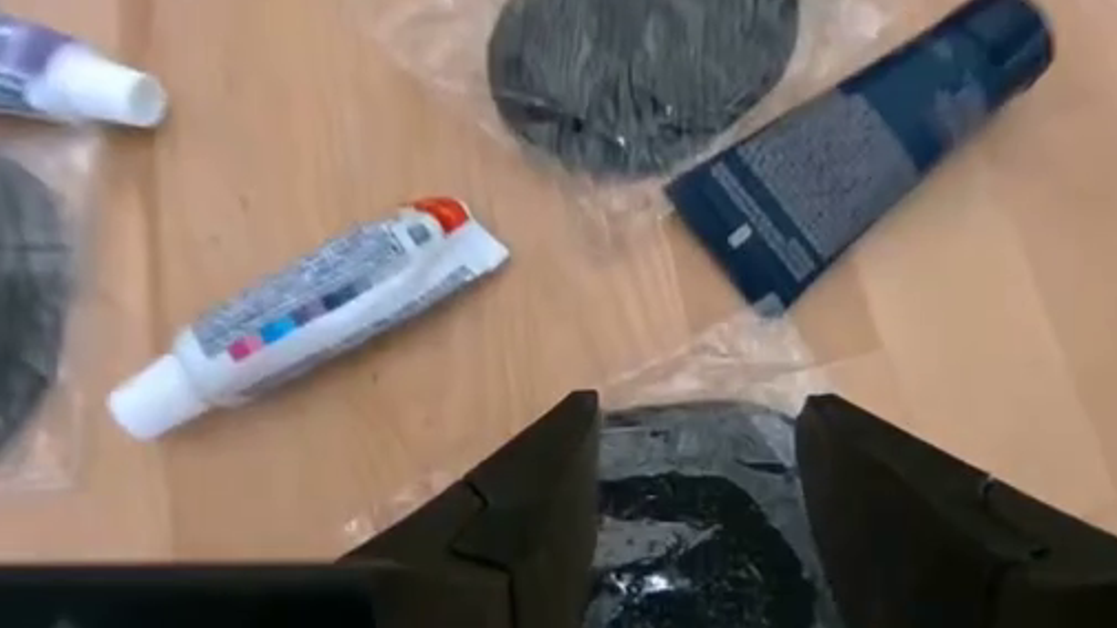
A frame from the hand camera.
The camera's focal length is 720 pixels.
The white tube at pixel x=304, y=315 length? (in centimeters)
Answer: 10 cm
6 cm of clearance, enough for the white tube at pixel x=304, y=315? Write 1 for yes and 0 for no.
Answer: 1
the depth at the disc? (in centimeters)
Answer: 18 cm
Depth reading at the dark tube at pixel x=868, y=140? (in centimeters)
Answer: 19 cm
